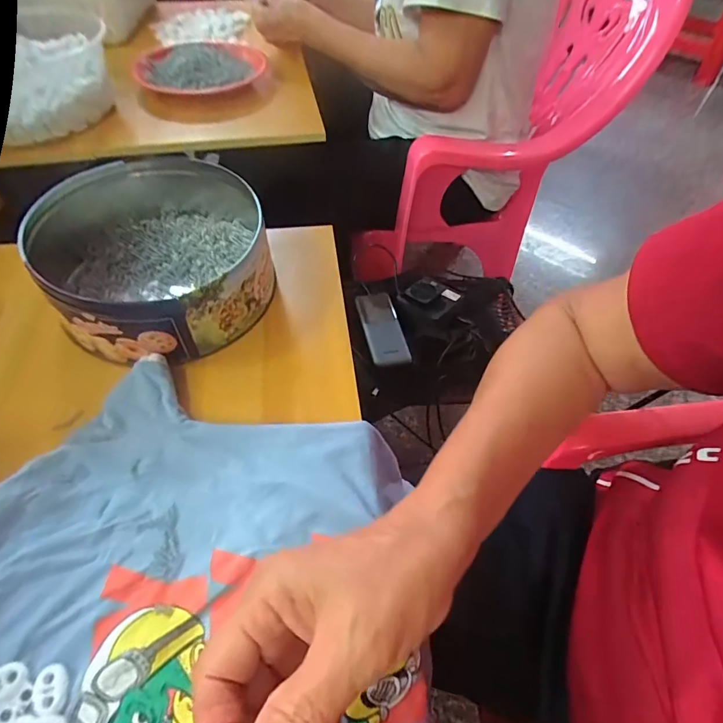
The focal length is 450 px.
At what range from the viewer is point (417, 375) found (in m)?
0.586

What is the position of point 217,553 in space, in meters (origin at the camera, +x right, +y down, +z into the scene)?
(-0.089, 0.119, 0.276)

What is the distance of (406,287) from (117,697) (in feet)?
1.801

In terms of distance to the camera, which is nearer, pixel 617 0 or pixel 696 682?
pixel 696 682

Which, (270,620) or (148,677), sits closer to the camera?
(270,620)

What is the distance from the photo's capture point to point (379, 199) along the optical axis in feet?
2.649

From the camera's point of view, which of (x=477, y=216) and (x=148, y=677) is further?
(x=477, y=216)

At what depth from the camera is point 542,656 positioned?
0.353 meters

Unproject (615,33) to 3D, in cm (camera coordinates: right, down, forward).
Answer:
(39.2, -50.5, 68.5)

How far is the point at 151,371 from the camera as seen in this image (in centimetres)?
34.2

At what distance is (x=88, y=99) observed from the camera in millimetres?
583

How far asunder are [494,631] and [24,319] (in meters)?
0.465

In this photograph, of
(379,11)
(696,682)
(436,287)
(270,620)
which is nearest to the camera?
(270,620)

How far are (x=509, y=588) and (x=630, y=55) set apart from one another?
738mm

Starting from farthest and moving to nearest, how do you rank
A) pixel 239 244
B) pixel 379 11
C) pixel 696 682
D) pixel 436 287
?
pixel 379 11 > pixel 436 287 > pixel 239 244 > pixel 696 682

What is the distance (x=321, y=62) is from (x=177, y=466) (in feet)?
2.402

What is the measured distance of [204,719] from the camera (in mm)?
164

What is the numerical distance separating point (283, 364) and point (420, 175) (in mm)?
474

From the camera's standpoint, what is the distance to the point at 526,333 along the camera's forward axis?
0.328m

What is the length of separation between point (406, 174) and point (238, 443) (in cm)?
58.7

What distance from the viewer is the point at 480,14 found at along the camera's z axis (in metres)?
0.597

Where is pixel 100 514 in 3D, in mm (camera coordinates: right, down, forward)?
(-169, 99, 290)

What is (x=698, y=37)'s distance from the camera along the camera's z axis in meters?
1.784
